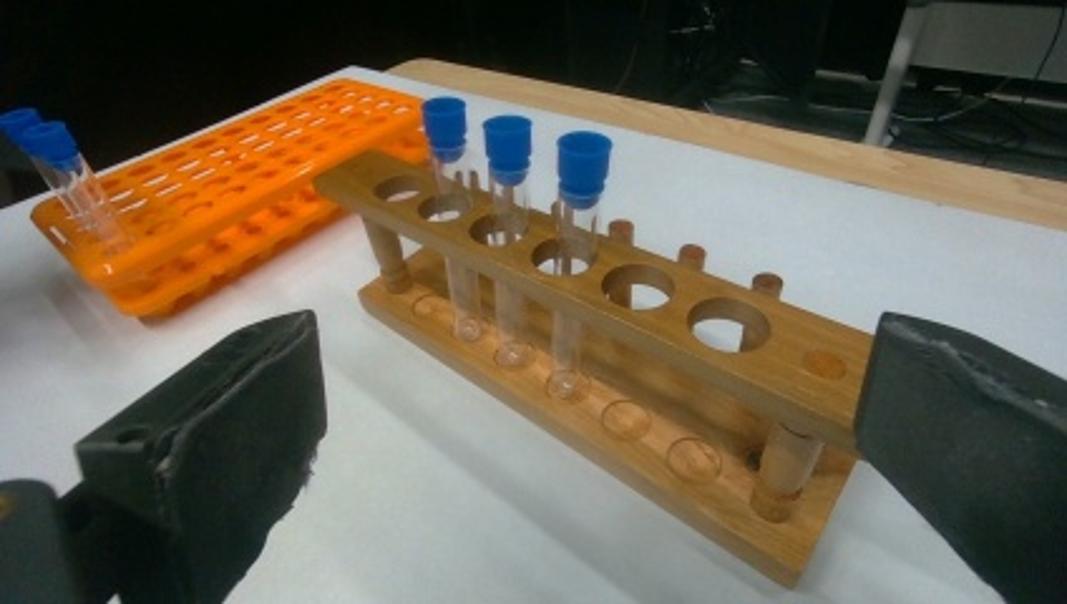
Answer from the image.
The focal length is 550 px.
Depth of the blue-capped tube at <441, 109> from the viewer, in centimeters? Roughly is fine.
19 cm
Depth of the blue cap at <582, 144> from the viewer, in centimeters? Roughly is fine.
17 cm
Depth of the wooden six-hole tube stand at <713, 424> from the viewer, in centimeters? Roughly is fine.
21 cm
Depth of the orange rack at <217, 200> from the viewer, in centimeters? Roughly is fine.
33 cm
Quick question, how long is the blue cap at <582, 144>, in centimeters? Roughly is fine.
2 cm
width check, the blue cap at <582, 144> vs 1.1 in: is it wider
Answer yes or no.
no
